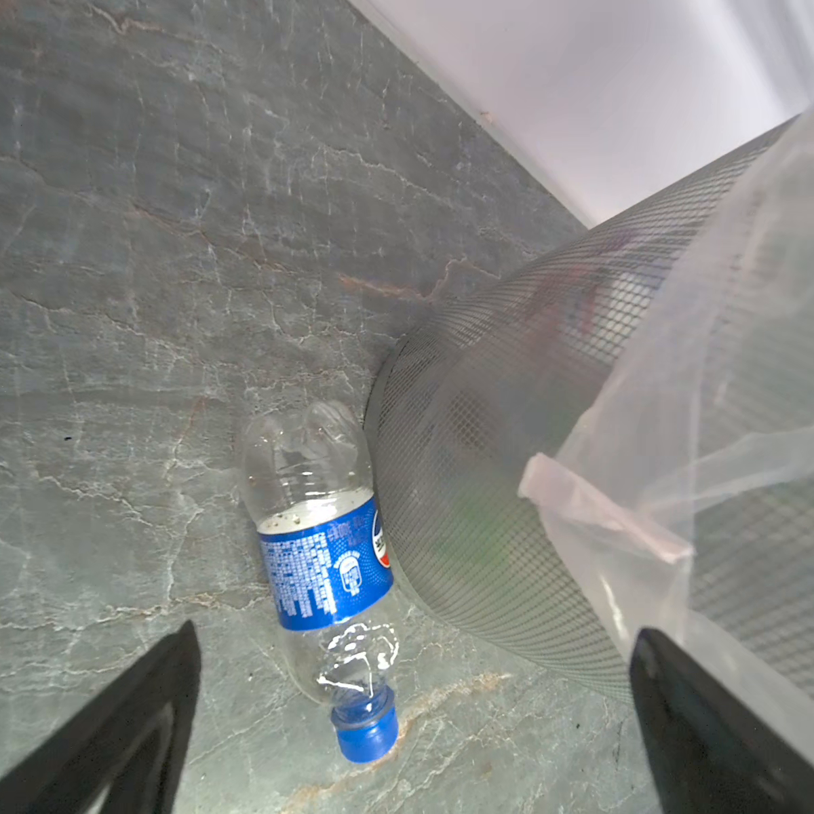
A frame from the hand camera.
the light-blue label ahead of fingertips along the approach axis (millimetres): 87
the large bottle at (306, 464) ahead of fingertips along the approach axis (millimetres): 103
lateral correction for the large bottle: left
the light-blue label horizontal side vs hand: left
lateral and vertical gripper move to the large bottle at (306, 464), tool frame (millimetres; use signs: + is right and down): (-39, 24)
